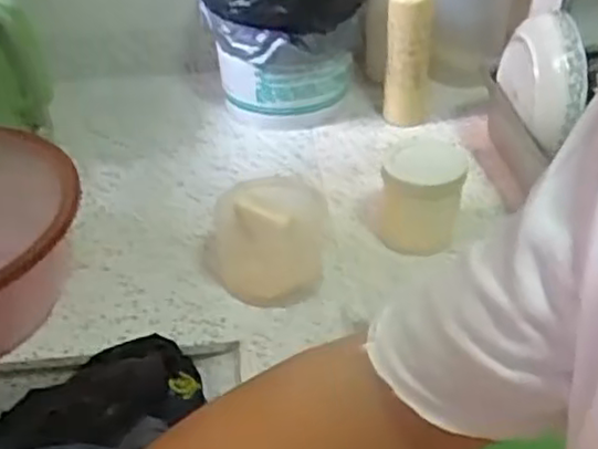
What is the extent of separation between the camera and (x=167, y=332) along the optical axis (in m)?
0.74

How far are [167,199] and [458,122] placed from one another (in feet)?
1.38

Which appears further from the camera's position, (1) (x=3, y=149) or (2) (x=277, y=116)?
(2) (x=277, y=116)

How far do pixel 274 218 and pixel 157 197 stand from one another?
209 mm

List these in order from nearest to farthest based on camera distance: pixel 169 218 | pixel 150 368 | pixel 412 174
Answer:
pixel 150 368 < pixel 412 174 < pixel 169 218

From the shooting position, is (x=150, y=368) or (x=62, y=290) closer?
(x=150, y=368)

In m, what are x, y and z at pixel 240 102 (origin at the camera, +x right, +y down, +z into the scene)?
(-0.081, -0.165, 1.010)

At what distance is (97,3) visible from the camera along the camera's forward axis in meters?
1.16

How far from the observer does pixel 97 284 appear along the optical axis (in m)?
0.79

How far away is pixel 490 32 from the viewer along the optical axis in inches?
42.99

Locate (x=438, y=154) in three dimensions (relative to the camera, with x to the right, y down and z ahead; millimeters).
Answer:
(149, -75, 808)

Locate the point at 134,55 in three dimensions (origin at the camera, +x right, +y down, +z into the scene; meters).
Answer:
(-0.259, -0.264, 1.162)

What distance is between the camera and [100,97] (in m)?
1.04

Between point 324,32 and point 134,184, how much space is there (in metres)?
0.31

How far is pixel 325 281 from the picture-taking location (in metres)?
0.77

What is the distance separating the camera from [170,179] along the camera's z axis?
37.33 inches

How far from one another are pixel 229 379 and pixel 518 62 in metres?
0.50

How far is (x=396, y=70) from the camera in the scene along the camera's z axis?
0.99 m

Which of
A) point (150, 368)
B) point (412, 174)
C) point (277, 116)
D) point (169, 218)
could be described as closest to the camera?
point (150, 368)

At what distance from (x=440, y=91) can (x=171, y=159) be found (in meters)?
0.42

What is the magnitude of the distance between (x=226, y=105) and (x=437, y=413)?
76.9 cm

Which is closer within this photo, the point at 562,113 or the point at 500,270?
the point at 500,270

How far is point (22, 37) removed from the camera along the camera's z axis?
891mm
